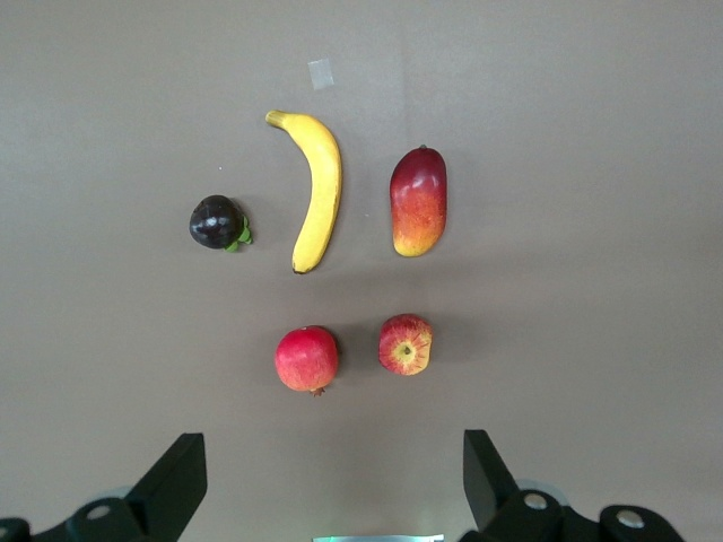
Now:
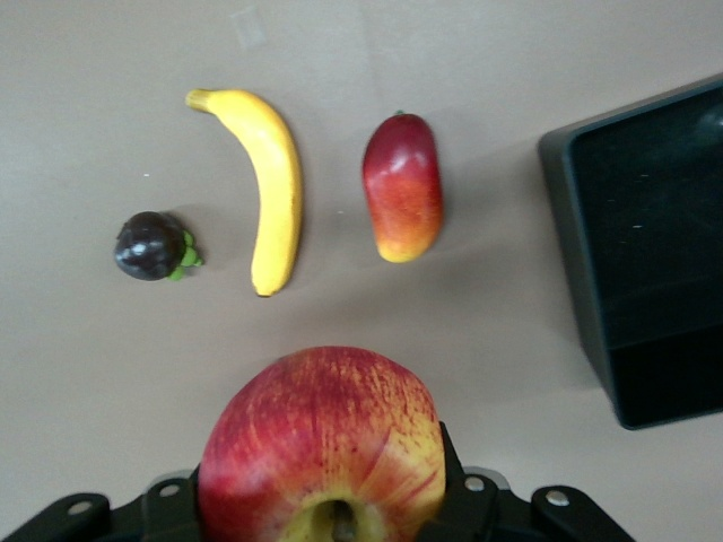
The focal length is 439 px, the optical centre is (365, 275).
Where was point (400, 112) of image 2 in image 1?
[423, 146]
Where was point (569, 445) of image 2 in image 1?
[523, 424]
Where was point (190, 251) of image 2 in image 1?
[246, 230]
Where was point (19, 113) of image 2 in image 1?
[132, 110]
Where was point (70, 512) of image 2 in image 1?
on the gripper
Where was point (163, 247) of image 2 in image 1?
[228, 223]
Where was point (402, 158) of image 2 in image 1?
[422, 178]
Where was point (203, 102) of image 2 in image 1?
[279, 120]
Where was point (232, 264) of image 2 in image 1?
[275, 246]
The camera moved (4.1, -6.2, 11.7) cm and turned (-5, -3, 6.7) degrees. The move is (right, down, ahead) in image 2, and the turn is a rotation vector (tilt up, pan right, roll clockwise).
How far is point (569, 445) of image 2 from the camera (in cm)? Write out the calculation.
In image 1: (523, 424)
Lens distortion: small
Corrected for the turn = (523, 424) rotated by (5, 3, -6.7) degrees = (560, 365)
Parallax in y = 365 − 445 = -80 px
Pixels from centre = 365 − 275 = 90 px
Depth = (focal length × move down − pixels from centre × move ahead) / parallax = (439 × (-6.2) − 90 × 11.7) / (-80) = (-2721.8 − 1053) / (-80) = -3774.8 / (-80) = 47.2 cm
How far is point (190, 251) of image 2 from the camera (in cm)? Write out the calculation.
In image 1: (246, 230)
Lens distortion: small
Corrected for the turn = (246, 230) rotated by (5, 3, -6.7) degrees = (262, 205)
Parallax in x = 262 − 190 = 72 px
Pixels from centre = 262 − 365 = -103 px
Depth = (focal length × move right − pixels from centre × move ahead) / parallax = (439 × 4.1 − (-103) × 11.7) / 72 = (1799.9 − (-1205.1)) / 72 = 3005 / 72 = 41.7 cm
